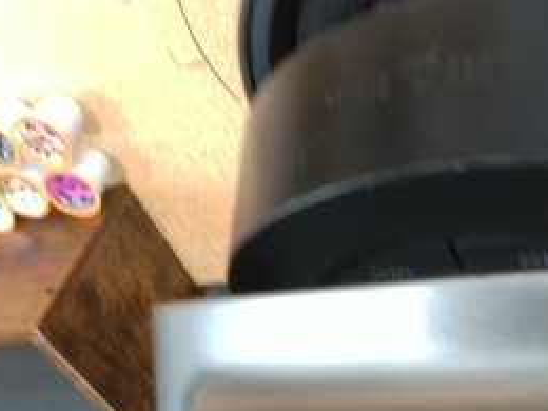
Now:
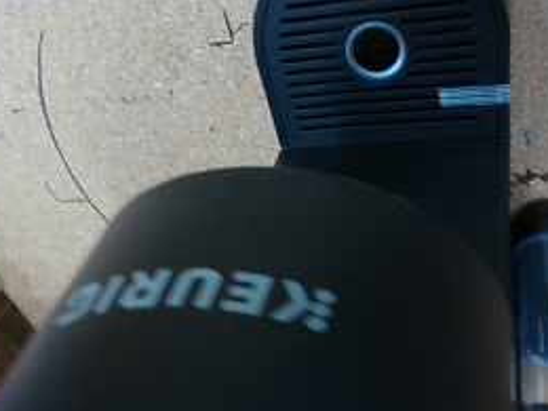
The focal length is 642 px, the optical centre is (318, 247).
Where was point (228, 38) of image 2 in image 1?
out of view
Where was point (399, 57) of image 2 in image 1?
out of view
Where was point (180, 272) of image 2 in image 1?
moved
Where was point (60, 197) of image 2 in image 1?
[180, 62]
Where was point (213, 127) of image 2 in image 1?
out of view
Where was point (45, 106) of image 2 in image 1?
out of view
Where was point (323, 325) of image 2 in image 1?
moved
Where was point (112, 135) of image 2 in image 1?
out of view
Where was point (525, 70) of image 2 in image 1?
out of view
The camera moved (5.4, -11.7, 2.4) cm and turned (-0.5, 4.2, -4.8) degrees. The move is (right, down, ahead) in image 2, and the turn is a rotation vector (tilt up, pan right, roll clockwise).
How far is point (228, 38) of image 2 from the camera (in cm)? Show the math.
Same point in image 1: out of view, so can't triangulate
Depth ~ 34.4 cm
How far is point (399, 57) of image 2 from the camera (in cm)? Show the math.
Same point in image 1: out of view, so can't triangulate
Depth ~ 30.3 cm
